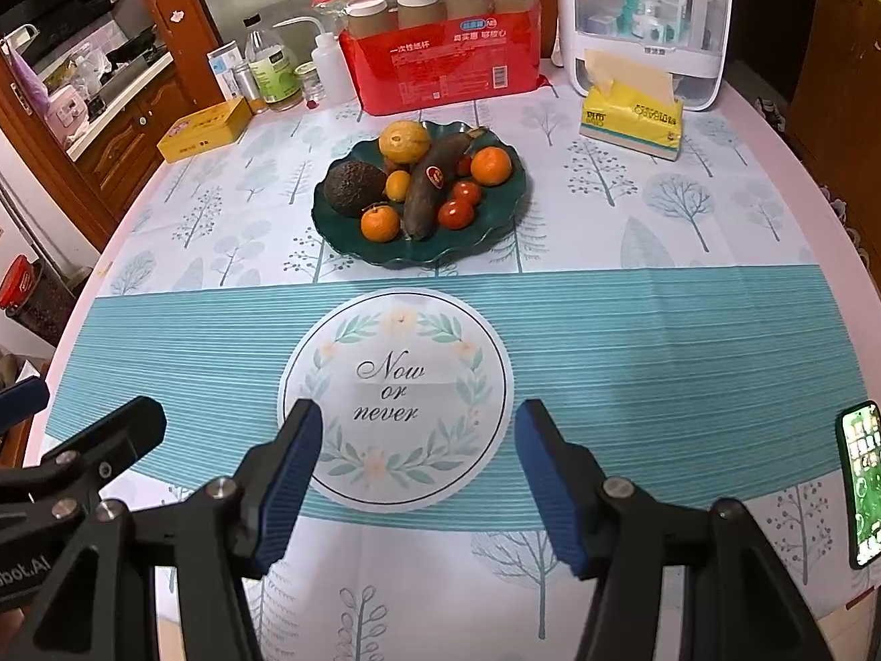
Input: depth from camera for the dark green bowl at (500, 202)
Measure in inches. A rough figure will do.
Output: I'd estimate 16 inches.
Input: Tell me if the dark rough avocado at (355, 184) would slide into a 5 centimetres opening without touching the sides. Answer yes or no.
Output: no
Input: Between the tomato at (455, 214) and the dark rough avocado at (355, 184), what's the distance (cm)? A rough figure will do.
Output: Straight line: 11 centimetres.
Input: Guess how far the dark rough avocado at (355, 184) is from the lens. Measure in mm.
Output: The depth is 418 millimetres.
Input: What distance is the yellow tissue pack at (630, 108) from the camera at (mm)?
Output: Estimated at 420 millimetres.
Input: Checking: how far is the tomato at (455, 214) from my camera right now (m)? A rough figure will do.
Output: That's 0.40 metres.
